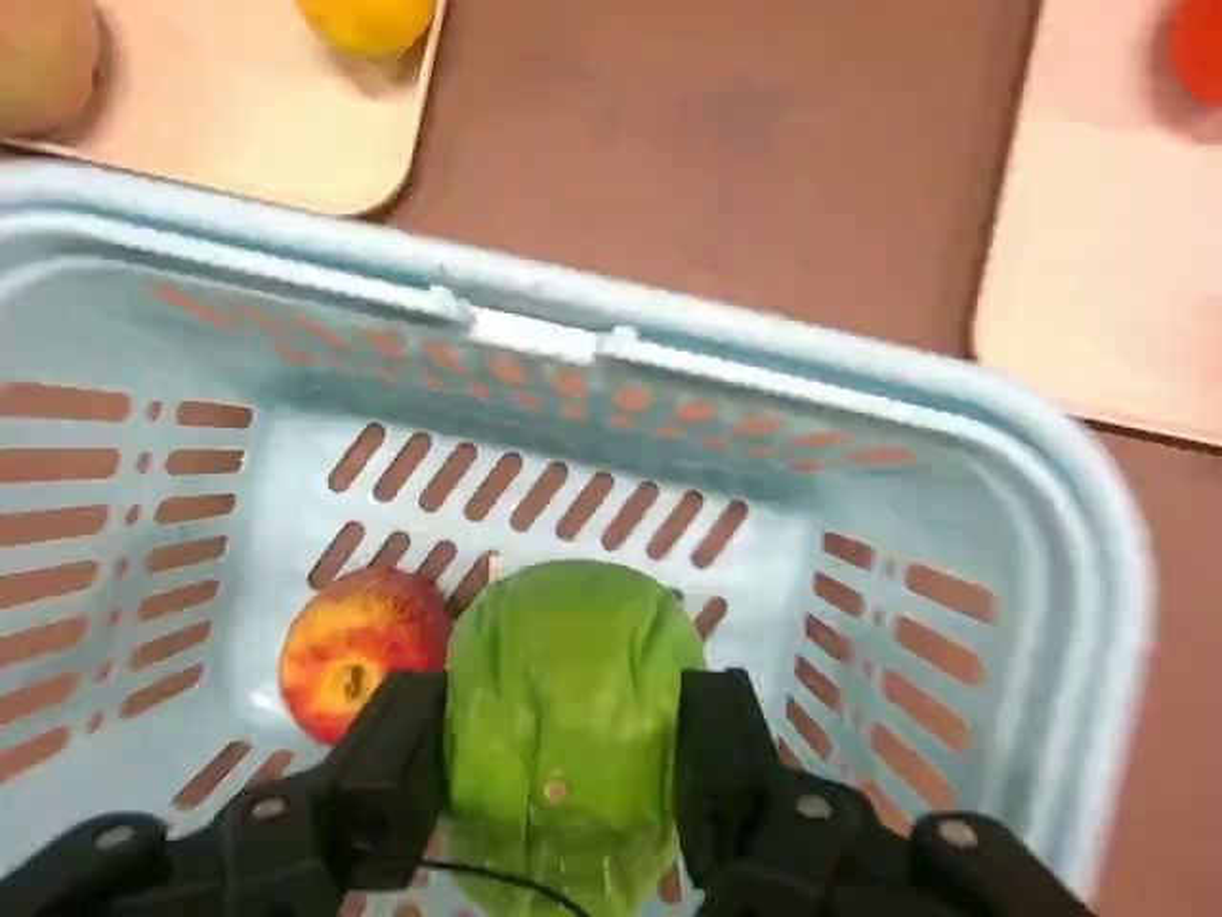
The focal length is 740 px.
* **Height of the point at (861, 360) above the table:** 17.9 cm
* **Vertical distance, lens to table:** 35.0 cm
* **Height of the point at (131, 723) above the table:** 6.5 cm
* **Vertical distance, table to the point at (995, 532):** 14.9 cm
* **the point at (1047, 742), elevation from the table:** 17.1 cm
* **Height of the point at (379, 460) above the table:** 0.0 cm
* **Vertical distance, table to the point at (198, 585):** 3.5 cm
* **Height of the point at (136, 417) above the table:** 9.4 cm
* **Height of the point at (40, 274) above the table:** 16.3 cm
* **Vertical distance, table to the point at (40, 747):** 10.6 cm
